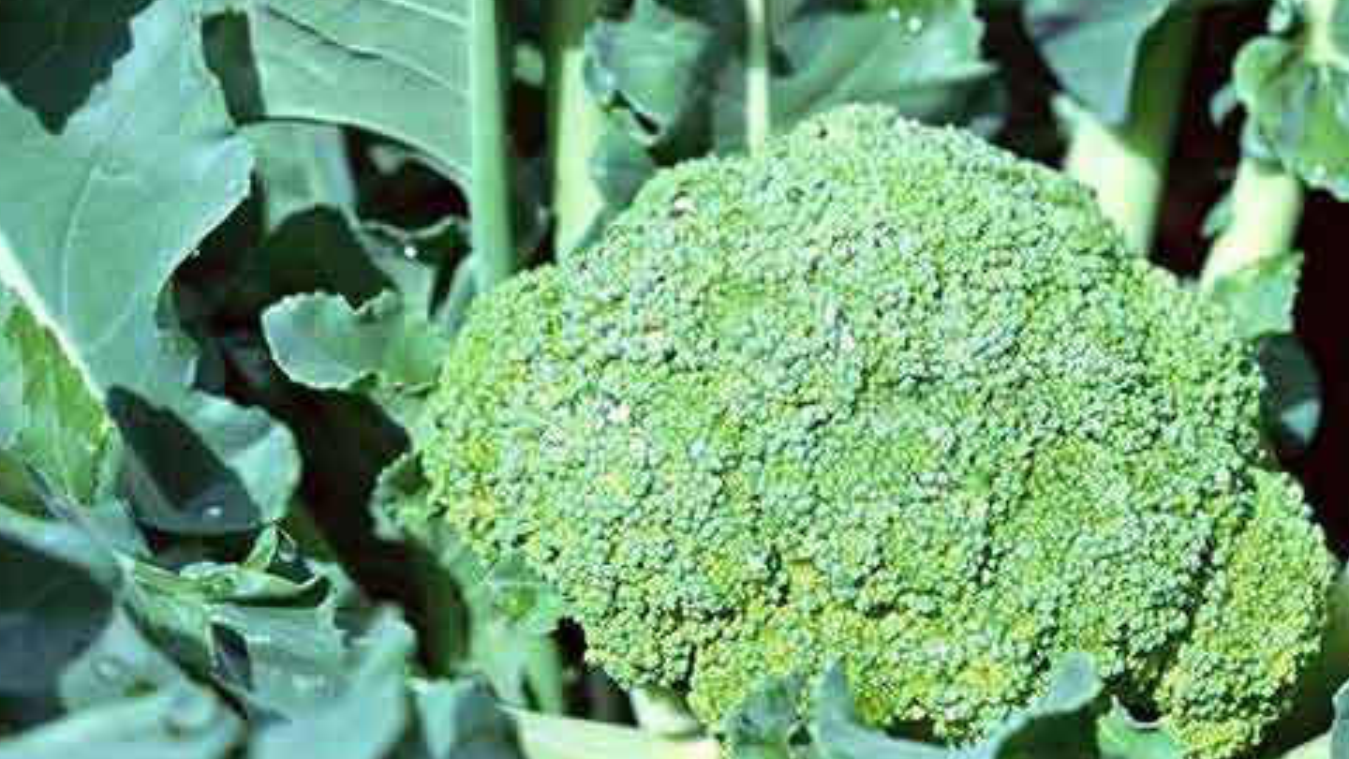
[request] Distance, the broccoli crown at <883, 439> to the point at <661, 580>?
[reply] ~4.4 centimeters
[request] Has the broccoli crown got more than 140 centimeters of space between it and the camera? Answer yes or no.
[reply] No
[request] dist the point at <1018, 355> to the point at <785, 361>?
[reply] ~4.0 centimeters
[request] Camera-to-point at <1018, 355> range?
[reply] ~60.3 centimeters
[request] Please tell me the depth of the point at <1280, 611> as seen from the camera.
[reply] ~61.1 centimeters
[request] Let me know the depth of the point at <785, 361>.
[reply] ~59.6 centimeters
